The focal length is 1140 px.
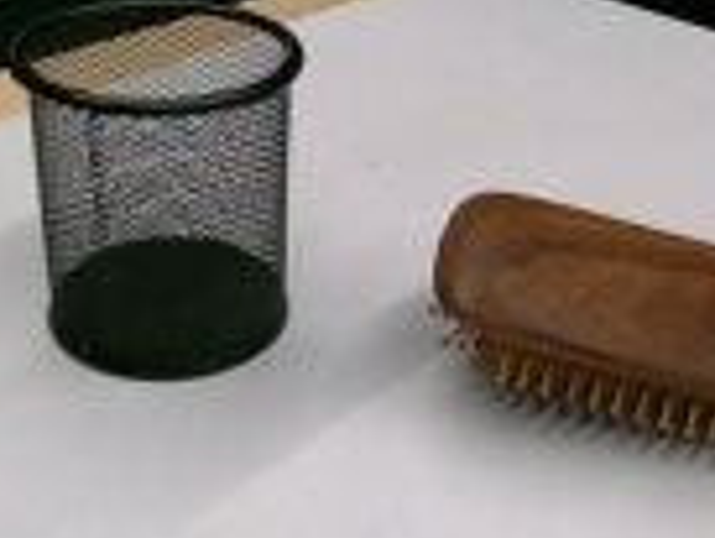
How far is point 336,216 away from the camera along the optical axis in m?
0.469

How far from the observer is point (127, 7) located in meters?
0.387

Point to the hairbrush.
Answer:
[628, 310]

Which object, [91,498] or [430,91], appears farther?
[430,91]

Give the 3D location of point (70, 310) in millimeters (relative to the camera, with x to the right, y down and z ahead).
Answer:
(-93, 14, 370)

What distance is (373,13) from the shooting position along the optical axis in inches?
27.05

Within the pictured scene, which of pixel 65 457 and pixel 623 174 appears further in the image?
pixel 623 174

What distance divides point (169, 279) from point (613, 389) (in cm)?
14.2

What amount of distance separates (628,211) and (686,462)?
0.163m

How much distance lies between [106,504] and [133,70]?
0.492ft

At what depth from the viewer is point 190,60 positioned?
1.285ft

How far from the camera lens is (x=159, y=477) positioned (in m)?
0.333

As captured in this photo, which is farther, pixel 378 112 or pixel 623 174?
pixel 378 112

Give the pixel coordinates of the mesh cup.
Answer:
(159,185)

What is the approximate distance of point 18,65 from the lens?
0.338m

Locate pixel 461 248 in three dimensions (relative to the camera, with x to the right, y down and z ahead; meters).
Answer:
(0.033, -0.006, 0.351)

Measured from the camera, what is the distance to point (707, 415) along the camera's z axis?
1.168 ft

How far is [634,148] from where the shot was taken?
1.776 feet

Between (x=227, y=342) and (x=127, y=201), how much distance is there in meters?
0.064
